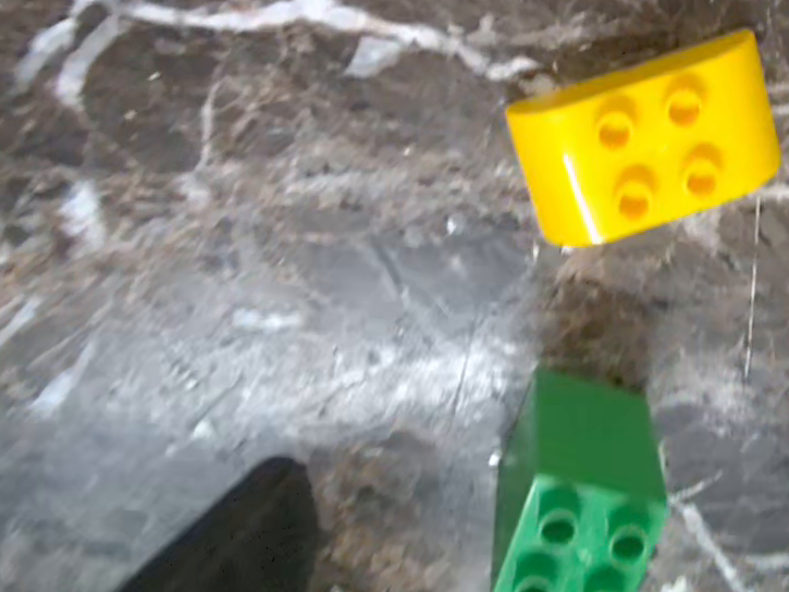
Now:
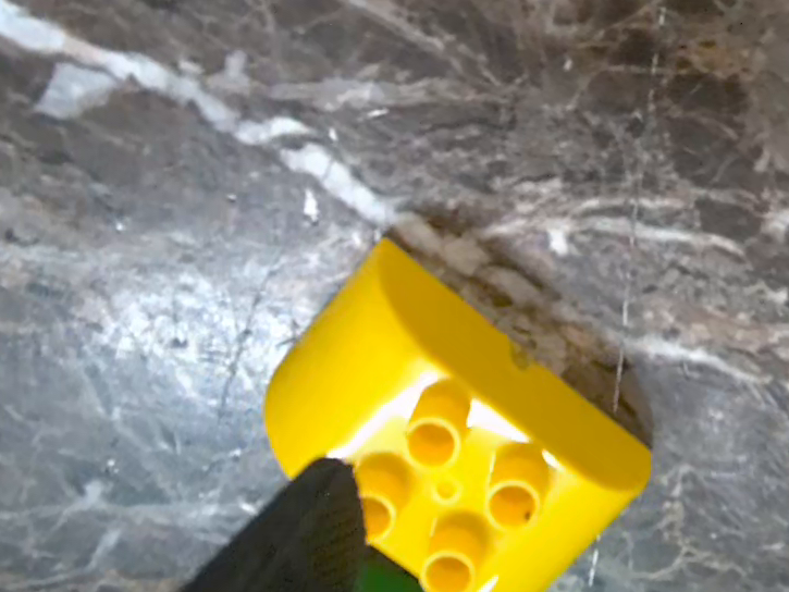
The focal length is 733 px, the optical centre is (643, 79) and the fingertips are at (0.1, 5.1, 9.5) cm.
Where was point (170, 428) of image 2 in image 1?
[445, 299]
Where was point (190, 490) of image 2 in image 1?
[459, 345]
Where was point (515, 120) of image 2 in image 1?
[678, 41]
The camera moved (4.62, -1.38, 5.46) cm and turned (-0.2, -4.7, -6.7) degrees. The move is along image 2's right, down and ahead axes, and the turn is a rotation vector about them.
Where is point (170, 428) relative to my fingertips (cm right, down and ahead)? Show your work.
Same point in image 1: (445, 299)
Lens distortion: small
Without the rotation = (445, 299) rotated by (0.2, 4.7, 6.7) degrees = (485, 271)
Shift in x = 485 - 170 = 315 px
Pixels from centre = 485 - 643 = -158 px
Depth = (focal length * move right - pixels from centre * move ahead) / shift = (733 * 4.62 - (-158) * 5.46) / 315 = (3386.46 - (-862.68)) / 315 = 4249.14 / 315 = 13.5 cm
Right of the camera: about -8.7 cm
Down from the camera: about 6.0 cm
From the fingertips = (right, down, depth) - fingertips = (-8.7, 6.0, 13.5) - (0.1, 5.1, 9.5) = (-8.8, 0.9, 4.0) cm
Between the fingers? no
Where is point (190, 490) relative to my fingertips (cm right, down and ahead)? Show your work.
Same point in image 1: (459, 345)
Lens distortion: small
Without the rotation = (459, 345) rotated by (0.2, 4.7, 6.7) degrees = (493, 318)
Shift in x = 493 - 190 = 303 px
Pixels from centre = 493 - 643 = -150 px
Depth = (focal length * move right - pixels from centre * move ahead) / shift = (733 * 4.62 - (-150) * 5.46) / 303 = (3386.46 - (-819)) / 303 = 4205.46 / 303 = 13.9 cm
Right of the camera: about -8.6 cm
Down from the camera: about 7.3 cm
From the fingertips = (right, down, depth) - fingertips = (-8.6, 7.3, 13.9) - (0.1, 5.1, 9.5) = (-8.7, 2.2, 4.4) cm
Between the fingers? no
